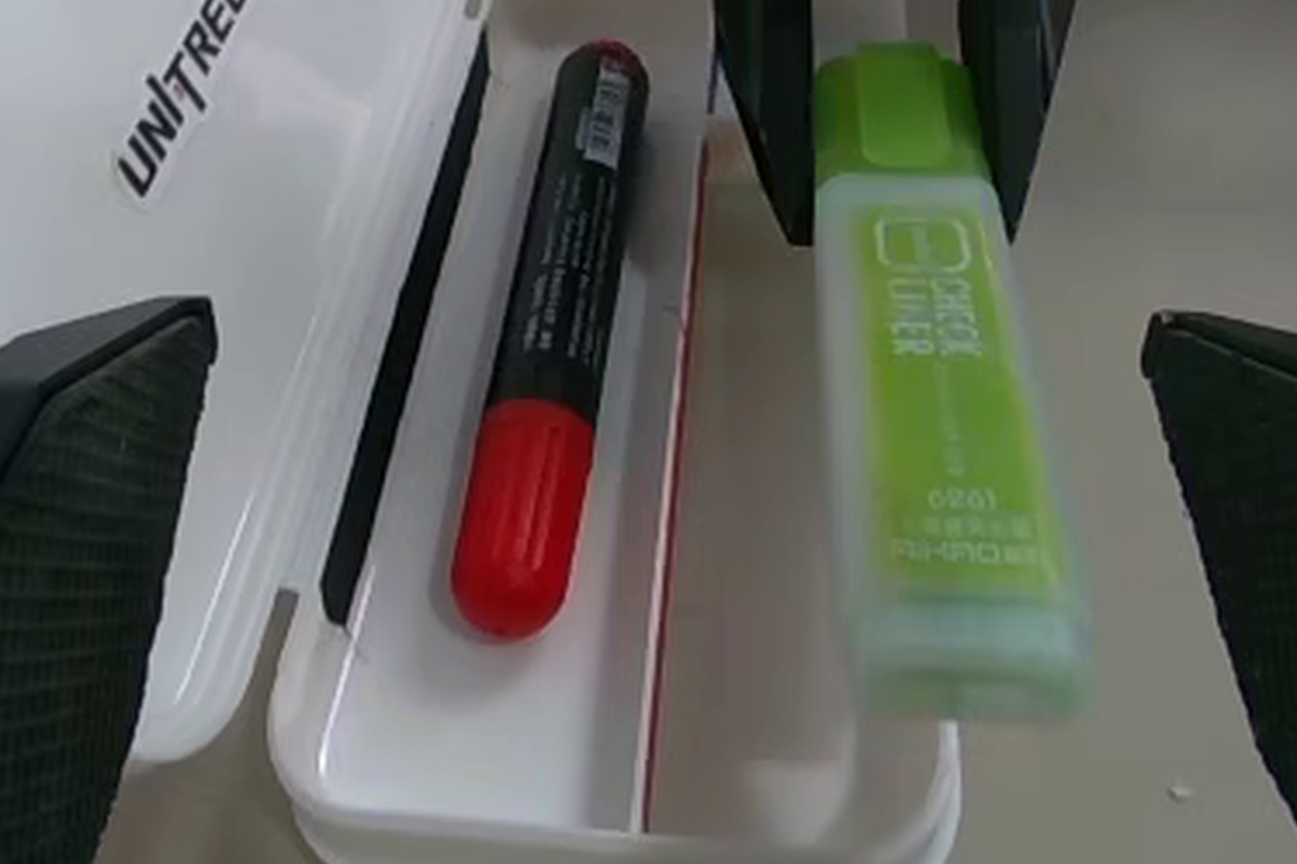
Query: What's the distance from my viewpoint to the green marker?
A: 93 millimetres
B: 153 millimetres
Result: B
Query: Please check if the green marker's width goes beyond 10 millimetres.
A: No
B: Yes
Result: B
